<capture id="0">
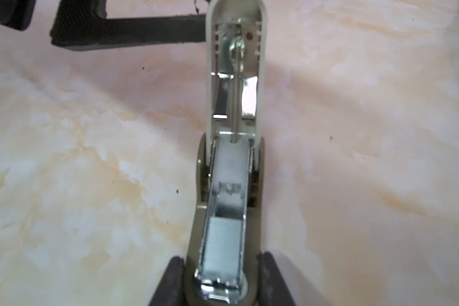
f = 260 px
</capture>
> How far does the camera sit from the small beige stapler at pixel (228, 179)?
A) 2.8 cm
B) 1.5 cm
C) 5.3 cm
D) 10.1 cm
D
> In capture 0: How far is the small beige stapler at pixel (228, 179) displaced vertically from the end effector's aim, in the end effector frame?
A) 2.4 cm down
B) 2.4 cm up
B
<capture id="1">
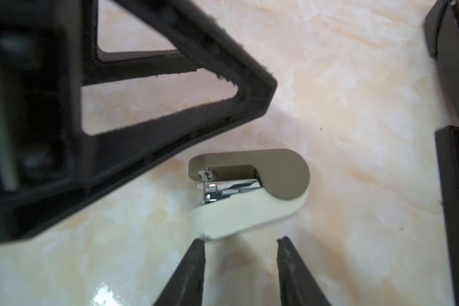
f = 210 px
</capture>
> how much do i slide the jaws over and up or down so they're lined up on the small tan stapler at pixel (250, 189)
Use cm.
0.7 cm right, 1.3 cm up
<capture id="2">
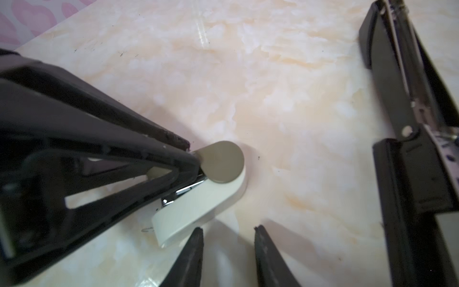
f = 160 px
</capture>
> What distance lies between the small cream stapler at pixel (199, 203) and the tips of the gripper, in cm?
2.5 cm
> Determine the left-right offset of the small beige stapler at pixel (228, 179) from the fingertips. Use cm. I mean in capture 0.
0.5 cm right
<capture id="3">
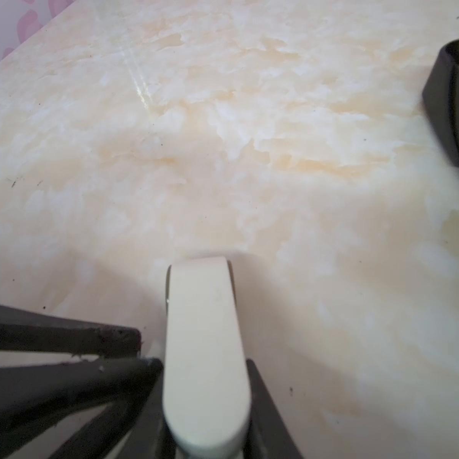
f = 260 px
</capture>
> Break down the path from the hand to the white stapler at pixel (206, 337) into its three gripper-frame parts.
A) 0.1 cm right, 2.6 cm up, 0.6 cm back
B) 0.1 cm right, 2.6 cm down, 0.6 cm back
A
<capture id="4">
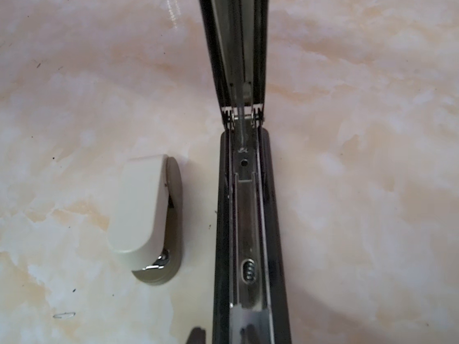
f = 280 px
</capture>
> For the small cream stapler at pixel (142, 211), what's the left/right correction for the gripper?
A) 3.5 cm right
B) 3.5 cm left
B
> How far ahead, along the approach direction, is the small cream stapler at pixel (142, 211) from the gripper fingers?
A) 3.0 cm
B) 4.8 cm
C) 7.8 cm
B
